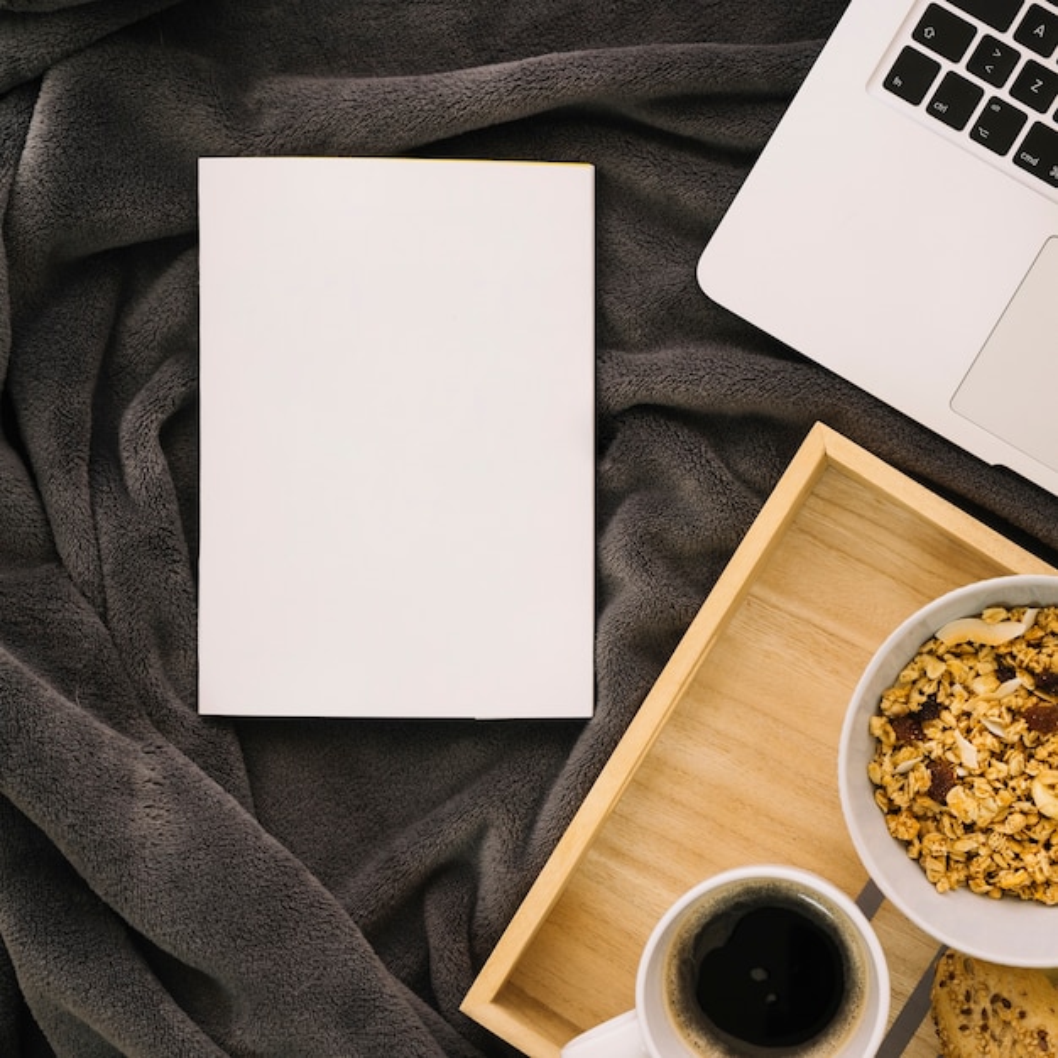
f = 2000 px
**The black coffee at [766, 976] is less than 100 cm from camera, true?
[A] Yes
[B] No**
[A] Yes

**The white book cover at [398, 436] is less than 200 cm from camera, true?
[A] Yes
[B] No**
[A] Yes

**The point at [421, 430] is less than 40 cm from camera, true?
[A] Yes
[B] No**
[B] No

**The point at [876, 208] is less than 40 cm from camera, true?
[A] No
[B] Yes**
[A] No

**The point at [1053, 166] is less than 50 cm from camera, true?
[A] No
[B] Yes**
[A] No

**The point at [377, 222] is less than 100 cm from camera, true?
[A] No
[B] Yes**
[B] Yes

